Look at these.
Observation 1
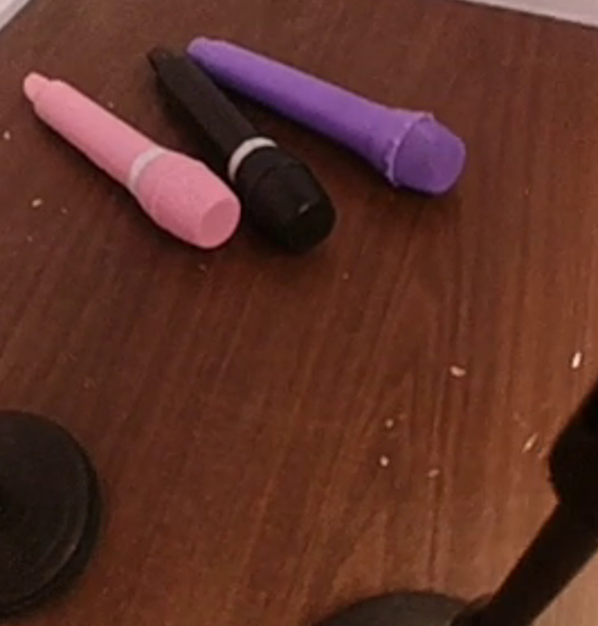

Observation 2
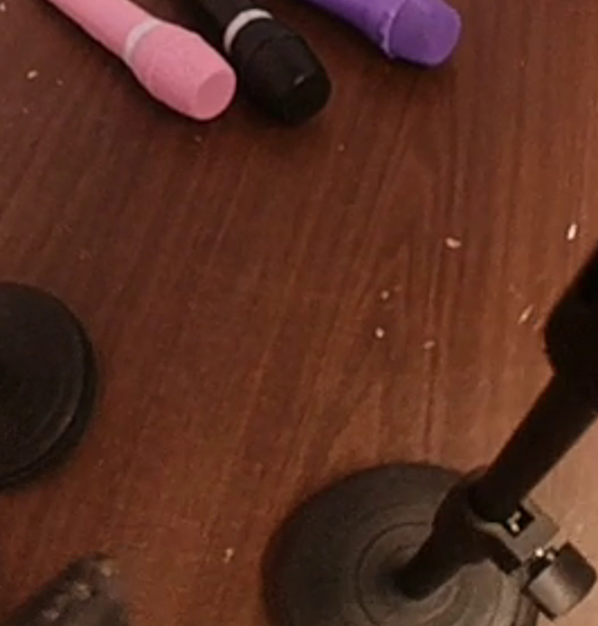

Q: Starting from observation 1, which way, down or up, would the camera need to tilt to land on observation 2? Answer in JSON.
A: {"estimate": "down"}
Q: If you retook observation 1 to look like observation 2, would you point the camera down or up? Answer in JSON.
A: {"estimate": "down"}
